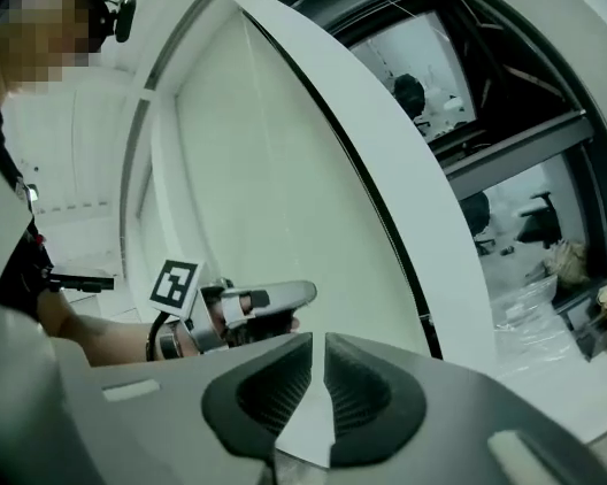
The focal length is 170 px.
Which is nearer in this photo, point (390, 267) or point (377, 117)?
point (377, 117)

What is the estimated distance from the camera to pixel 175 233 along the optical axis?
2.258 feet

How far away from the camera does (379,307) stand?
368 millimetres

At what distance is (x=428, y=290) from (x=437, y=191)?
13.2 cm

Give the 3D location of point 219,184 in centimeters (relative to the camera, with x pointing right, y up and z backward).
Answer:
(-33.7, 23.1, -64.6)

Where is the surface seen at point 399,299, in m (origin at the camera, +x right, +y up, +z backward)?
(0.215, -0.128, -0.341)

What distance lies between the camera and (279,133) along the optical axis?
459mm

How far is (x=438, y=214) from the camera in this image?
0.583 ft

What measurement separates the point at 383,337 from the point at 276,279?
1.146 ft

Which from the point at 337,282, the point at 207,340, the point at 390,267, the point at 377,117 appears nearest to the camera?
the point at 207,340

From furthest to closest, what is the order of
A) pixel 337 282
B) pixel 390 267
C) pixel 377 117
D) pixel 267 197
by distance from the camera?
1. pixel 267 197
2. pixel 337 282
3. pixel 390 267
4. pixel 377 117

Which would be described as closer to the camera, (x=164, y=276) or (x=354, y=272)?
(x=164, y=276)

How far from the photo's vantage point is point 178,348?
0.526 ft

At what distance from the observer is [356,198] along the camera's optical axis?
0.371 m

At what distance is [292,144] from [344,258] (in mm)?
334

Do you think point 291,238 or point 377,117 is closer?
point 377,117

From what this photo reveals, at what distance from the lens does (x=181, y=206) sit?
747 mm

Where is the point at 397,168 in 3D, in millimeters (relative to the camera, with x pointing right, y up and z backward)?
(121, 99, -198)

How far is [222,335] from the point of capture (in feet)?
0.524

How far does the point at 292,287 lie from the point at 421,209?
0.185 meters

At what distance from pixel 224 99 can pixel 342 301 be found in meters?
0.882

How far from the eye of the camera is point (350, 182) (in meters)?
0.374

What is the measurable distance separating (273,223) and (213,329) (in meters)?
0.384
